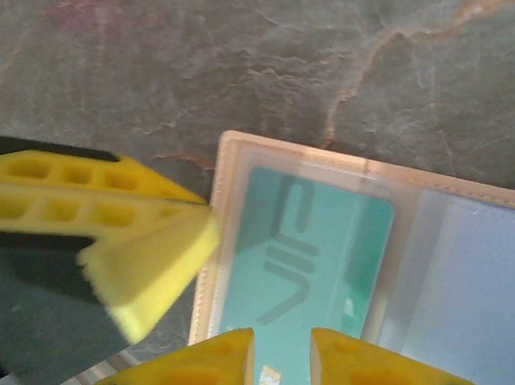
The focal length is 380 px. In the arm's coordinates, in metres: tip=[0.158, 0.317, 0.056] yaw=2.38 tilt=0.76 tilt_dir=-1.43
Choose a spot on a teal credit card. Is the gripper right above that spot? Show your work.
Teal credit card: pixel (311, 241)
Going straight down, the gripper lands at: (350, 311)
Error right in the picture ≈ -0.014 m
Error up in the picture ≈ 0.022 m
Picture right, in the arm's axes = (cos(yaw), sin(yaw)) = (cos(2.38), sin(2.38)) = (-0.724, 0.690)
Picture up, in the arm's axes = (-sin(yaw), cos(yaw)) = (-0.690, -0.724)
Move = error right × picture right + error up × picture up = -0.014 × (-0.724, 0.690) + 0.022 × (-0.690, -0.724) = (-0.005, -0.026) m
New position = tip + move = (0.158, 0.317) + (-0.005, -0.026) = (0.153, 0.291) m
Distance to move = √((-0.005)² + (-0.026)²) = 0.026 m
Lined up (within 0.02 m)? 0.026 ≥ 0.02, so no
